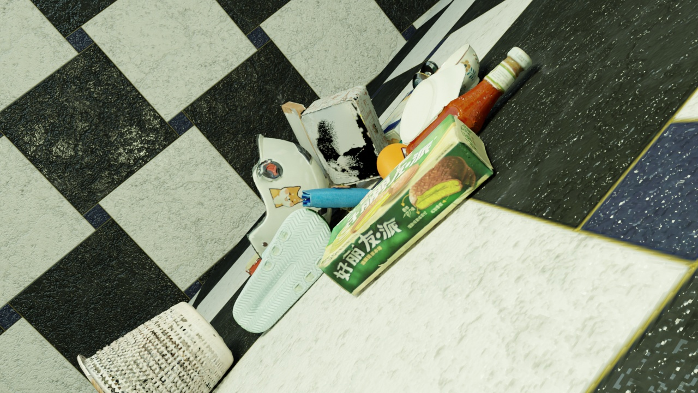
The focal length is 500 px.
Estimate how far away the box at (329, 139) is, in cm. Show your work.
Endpoints: (323, 97), (357, 183)
Physical span ≈ 19.6 cm
Span in the image = sqrt((357 - 323)^2 + (183 - 97)^2) = 92 px
Distance = focal length * physical span / span in the image = 500 * 19.6 / 92 = 106.5 cm
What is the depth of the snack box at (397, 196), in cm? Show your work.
Endpoints: (330, 278), (479, 137)
Physical span ≈ 25.8 cm
Span in the image = sqrt((479 - 330)^2 + (278 - 137)^2) = 205 px
Distance = focal length * physical span / span in the image = 500 * 25.8 / 205 = 62.9 cm
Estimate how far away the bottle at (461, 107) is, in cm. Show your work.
Endpoints: (408, 153), (515, 47)
Physical span ≈ 21.0 cm
Span in the image = sqrt((515 - 408)^2 + (153 - 47)^2) = 151 px
Distance = focal length * physical span / span in the image = 500 * 21.0 / 151 = 69.5 cm
